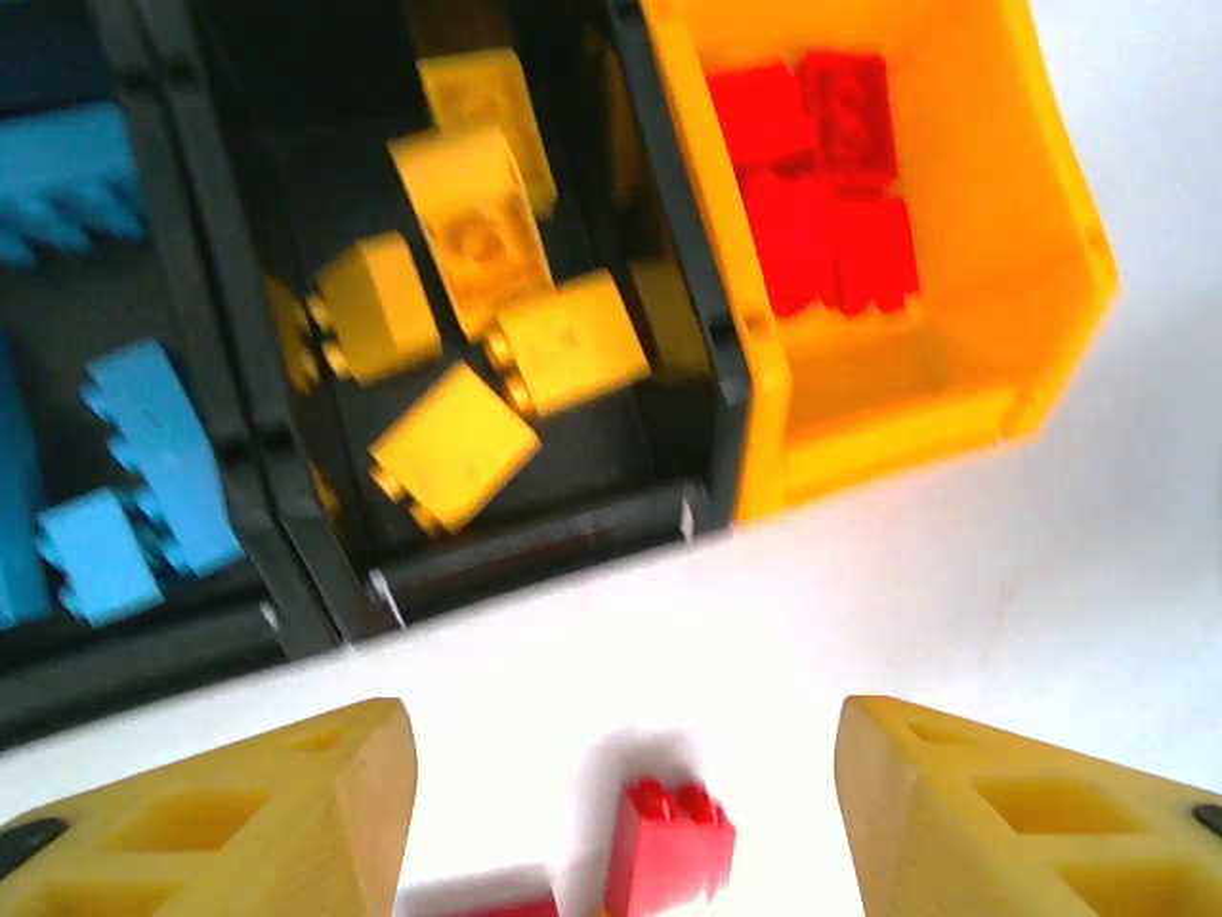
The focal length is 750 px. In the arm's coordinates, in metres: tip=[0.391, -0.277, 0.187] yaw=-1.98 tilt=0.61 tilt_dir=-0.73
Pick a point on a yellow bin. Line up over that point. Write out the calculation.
Yellow bin: pixel (1041, 249)
Spot straight below the gripper: (517, 622)
Offset right in the picture ~ 0.156 m
Offset up in the picture ~ 0.116 m
Picture right, in the arm's axes = (cos(yaw), sin(yaw)) = (cos(-1.98), sin(-1.98)) = (-0.398, -0.917)
Picture up, in the arm's axes = (-sin(yaw), cos(yaw)) = (0.917, -0.398)
Move = offset right * picture right + offset up * picture up = 0.156 * (-0.398, -0.917) + 0.116 * (0.917, -0.398) = (0.044, -0.189) m
New position = tip + move = (0.391, -0.277) + (0.044, -0.189) = (0.435, -0.466) m
Distance to move = sqrt(0.044**2 + (-0.189)**2) = 0.194 m
Lined up before moving (within 0.02 m)? 0.194 >= 0.02, so no
